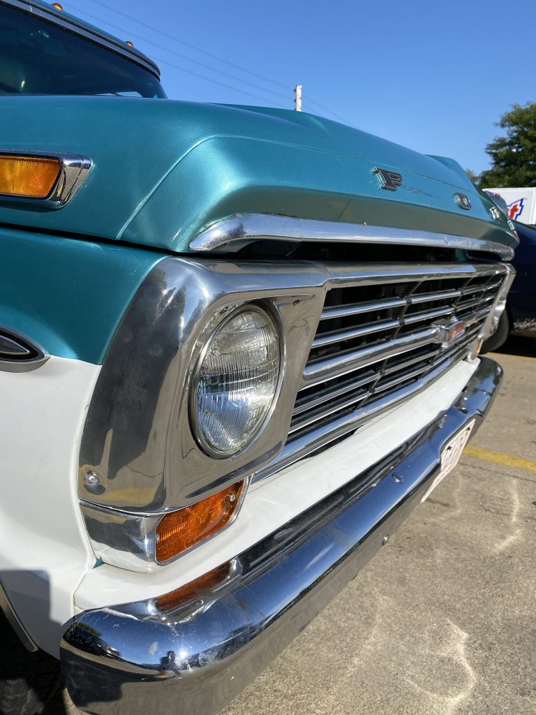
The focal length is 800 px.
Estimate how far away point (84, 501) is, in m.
0.958
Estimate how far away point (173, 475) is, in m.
0.936
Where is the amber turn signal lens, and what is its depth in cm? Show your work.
Position in the image: (196, 522)
Edges: (155, 549), (243, 487)
Size in pixels = √((243 - 155)² + (549 - 487)²) = 108 px
Real size ≈ 13.9 cm
Distance = focal length · real size / size in pixels = 800 · 13.9 / 108 = 103.0 cm
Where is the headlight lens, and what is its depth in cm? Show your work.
Position in the image: (236, 382)
Edges: (216, 456), (257, 306)
Size in pixels = √((257 - 216)² + (456 - 306)²) = 156 px
Real size ≈ 19.4 cm
Distance = focal length · real size / size in pixels = 800 · 19.4 / 156 = 99.5 cm
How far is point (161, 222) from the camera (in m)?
0.928
